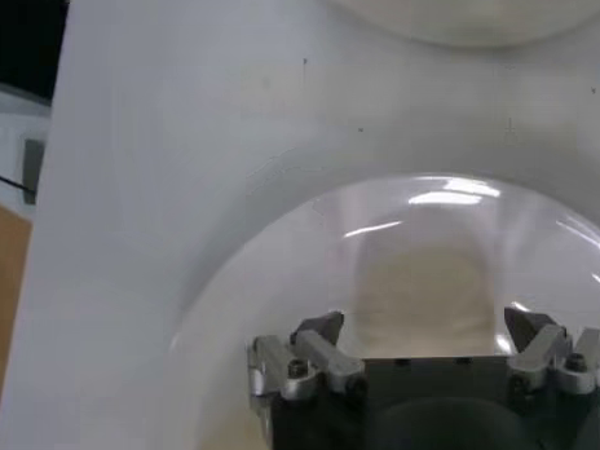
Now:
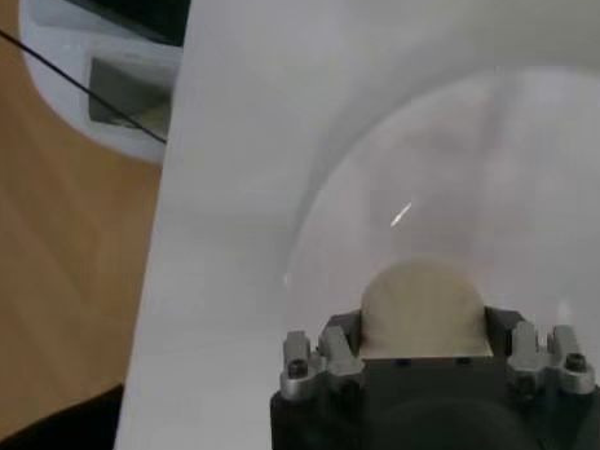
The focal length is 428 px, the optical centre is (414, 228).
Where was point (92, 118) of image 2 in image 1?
[24, 202]
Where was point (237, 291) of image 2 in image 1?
[107, 430]
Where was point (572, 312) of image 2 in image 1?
hidden
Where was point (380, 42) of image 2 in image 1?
[255, 148]
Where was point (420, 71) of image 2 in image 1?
[299, 177]
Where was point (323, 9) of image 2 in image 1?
[195, 118]
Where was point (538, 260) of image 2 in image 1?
hidden
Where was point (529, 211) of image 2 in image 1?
[419, 321]
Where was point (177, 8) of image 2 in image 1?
hidden
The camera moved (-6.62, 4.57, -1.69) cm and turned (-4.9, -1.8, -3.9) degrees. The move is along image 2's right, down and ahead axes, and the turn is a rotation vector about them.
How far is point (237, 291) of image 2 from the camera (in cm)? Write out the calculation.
In image 1: (107, 430)
Lens distortion: small
Corrected for the turn = (107, 430) rotated by (4.9, 1.8, 3.9) degrees = (126, 364)
Disparity in x = 126 − 237 = -111 px
Pixels from centre = 126 − 414 = -288 px
Depth = (focal length × move right − pixels from centre × move ahead) ÷ disparity = (428 × (-6.62) − (-288) × (-1.69)) ÷ (-111) = (-2833.36 − 486.72) ÷ (-111) = -3320.08 ÷ (-111) = 29.9 cm
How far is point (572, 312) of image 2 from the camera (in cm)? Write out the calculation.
In image 1: hidden, so can't triangulate
Depth by eye ≈ 27.7 cm
